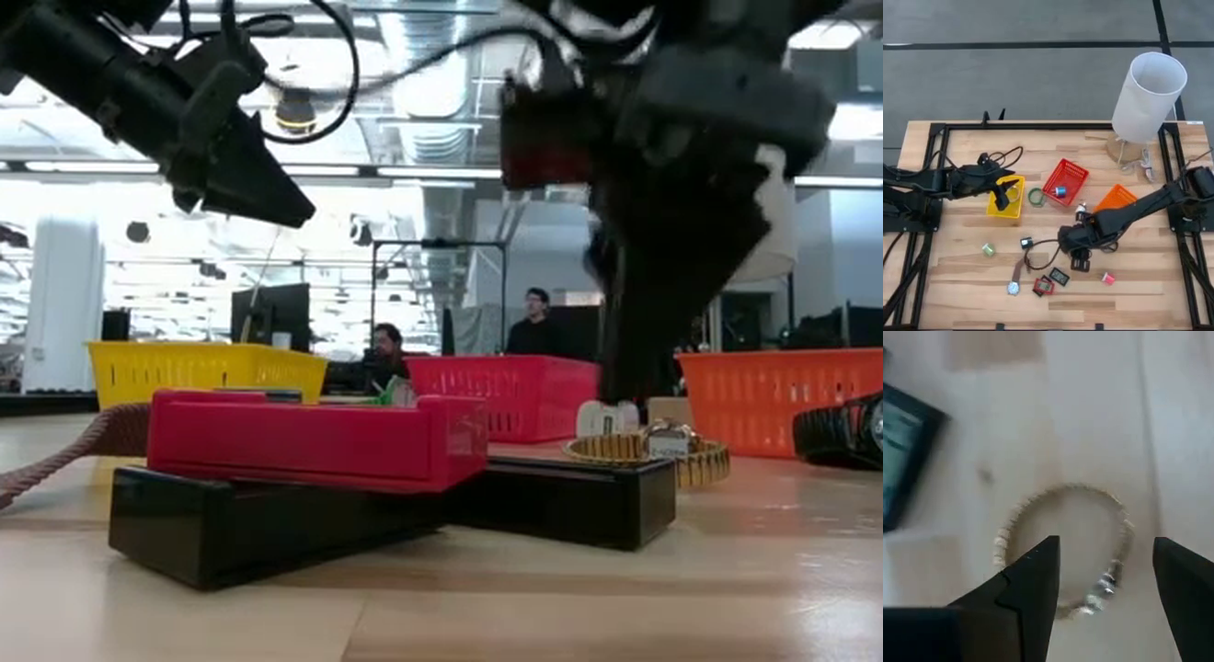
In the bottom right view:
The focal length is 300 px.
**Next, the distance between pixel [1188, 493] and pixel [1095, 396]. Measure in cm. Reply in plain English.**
Best guess: 5.9 cm.

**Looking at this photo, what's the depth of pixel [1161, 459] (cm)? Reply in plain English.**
That's 12.6 cm.

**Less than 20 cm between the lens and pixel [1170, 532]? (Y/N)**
Y

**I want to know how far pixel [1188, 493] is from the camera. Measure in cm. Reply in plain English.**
Maybe 12.5 cm.

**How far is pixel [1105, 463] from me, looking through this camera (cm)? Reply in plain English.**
The depth is 13.0 cm.

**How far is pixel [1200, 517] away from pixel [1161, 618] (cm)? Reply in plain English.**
Roughly 4.9 cm.

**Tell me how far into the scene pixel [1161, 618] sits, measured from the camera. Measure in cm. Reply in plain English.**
Close to 13.0 cm.

